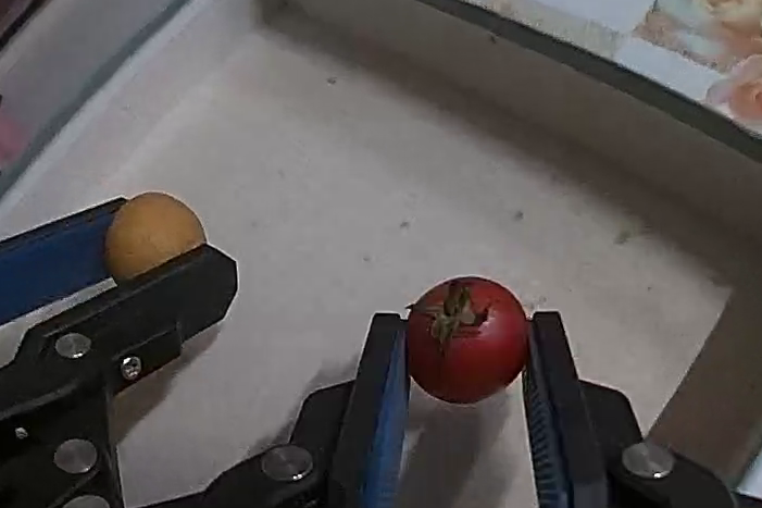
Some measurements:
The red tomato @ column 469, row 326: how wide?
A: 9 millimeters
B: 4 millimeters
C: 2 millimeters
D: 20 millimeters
D: 20 millimeters

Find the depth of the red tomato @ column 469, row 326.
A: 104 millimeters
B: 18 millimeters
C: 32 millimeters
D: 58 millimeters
A: 104 millimeters

